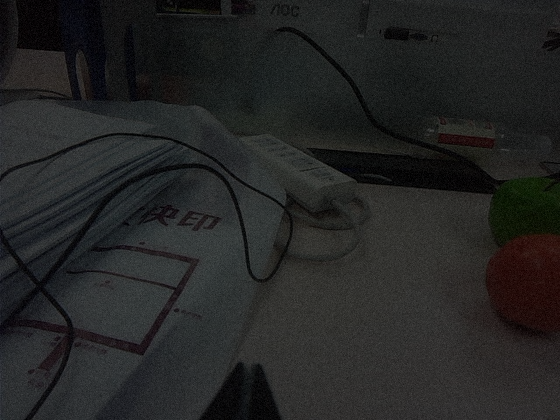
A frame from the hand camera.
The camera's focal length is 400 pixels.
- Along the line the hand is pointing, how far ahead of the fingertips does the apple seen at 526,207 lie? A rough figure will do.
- 273 millimeters
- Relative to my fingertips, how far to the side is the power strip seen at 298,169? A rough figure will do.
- right: 18 millimeters
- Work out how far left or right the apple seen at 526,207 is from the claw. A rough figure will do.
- right: 234 millimeters
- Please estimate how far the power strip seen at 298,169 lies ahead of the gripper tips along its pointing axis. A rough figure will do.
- 366 millimeters
